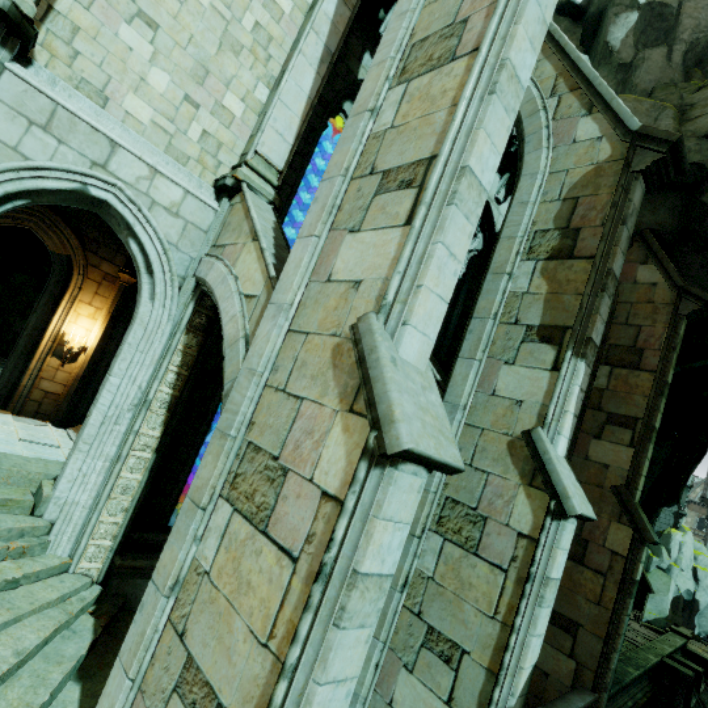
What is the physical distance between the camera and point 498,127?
434 cm

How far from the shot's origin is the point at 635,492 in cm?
1042

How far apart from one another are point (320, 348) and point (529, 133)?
7.92 m

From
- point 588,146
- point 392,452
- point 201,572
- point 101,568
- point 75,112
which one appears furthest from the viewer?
point 588,146

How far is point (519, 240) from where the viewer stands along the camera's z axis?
8.32 metres

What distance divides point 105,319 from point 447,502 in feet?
33.0

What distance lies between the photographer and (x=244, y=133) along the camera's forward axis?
8.46m

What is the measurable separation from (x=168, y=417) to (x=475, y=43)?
7.09 metres

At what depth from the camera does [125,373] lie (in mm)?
7256

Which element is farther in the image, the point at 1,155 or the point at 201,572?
the point at 1,155

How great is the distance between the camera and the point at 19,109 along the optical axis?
19.4 ft

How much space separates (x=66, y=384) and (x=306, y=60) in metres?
10.0

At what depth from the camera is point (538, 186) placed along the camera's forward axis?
8.51 metres

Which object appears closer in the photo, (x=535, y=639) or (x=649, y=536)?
(x=535, y=639)

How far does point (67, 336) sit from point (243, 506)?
9970 millimetres

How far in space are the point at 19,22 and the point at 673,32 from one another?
1866cm

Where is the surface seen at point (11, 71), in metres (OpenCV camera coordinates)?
(-4.64, -3.82, 5.81)

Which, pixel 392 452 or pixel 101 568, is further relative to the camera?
pixel 101 568

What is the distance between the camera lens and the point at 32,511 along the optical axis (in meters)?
6.97

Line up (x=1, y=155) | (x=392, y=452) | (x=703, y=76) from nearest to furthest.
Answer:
1. (x=392, y=452)
2. (x=1, y=155)
3. (x=703, y=76)

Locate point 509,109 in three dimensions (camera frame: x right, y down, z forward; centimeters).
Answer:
(162, -255, 442)

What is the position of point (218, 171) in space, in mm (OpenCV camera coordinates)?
(-2622, -3530, 8213)

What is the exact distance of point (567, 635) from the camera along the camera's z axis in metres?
10.1
